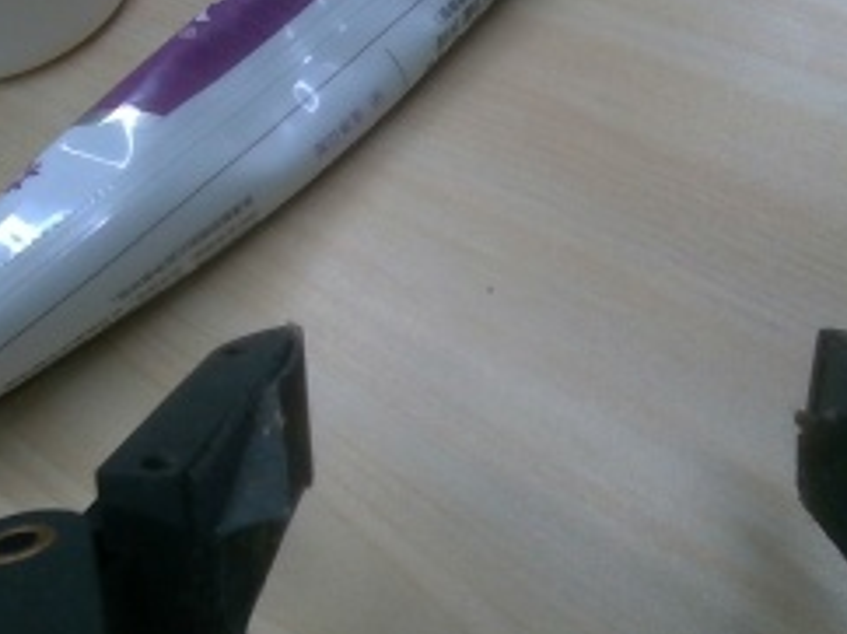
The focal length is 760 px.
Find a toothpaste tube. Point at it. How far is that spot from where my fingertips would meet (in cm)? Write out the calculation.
Where the fingertips would meet: pixel (545, 366), depth ≈ 11.2 cm
Toothpaste tube: pixel (281, 71), depth ≈ 14.6 cm
Ahead = object depth - fingertip depth = 14.6 - 11.2 = 3.4 cm
Right of the fingertips ≈ -4.8 cm
Down from the fingertips ≈ -5.5 cm
Distance = sqrt(ahead^2 + right^2 + down^2) = sqrt(3.4^2 + (-4.8)^2 + (-5.5)^2) = 8.1 cm
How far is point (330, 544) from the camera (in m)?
0.12
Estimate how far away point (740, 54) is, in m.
0.17
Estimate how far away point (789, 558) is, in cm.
11.6
